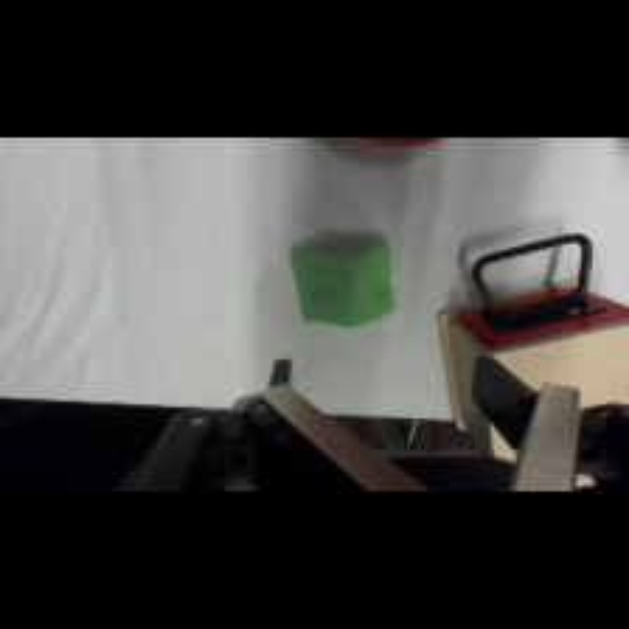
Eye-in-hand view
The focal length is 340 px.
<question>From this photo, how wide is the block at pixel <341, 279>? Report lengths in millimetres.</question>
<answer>Maybe 93 millimetres.</answer>
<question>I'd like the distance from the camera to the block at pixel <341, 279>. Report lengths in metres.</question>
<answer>Close to 0.318 metres.</answer>
